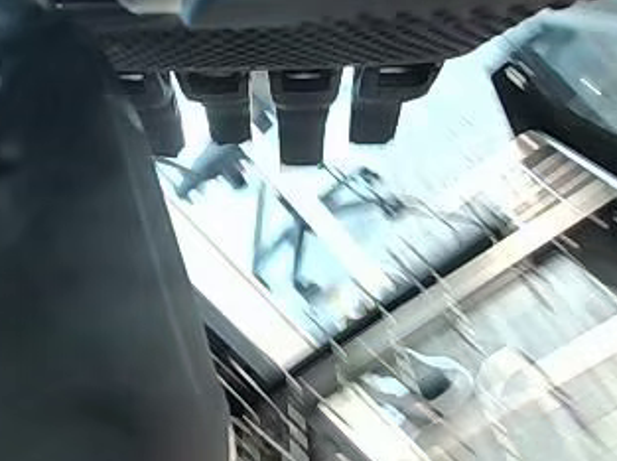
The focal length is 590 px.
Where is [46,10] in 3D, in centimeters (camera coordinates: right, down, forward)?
(-2.4, -2.0, 5.3)

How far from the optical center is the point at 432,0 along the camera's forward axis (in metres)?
0.054

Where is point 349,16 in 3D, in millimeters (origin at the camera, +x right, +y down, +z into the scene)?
(4, -21, 58)

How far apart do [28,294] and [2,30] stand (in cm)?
2.3

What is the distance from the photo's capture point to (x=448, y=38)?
70 millimetres

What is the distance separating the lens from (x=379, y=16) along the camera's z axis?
58 millimetres

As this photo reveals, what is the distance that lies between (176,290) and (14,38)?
0.086ft

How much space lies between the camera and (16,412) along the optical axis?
0.153 feet

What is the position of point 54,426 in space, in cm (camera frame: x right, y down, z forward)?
(-2.2, 1.7, 4.8)

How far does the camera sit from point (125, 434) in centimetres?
5.1

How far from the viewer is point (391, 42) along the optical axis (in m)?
0.075

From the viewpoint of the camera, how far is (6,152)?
0.045 metres

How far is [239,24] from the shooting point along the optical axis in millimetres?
59

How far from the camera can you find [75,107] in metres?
0.049
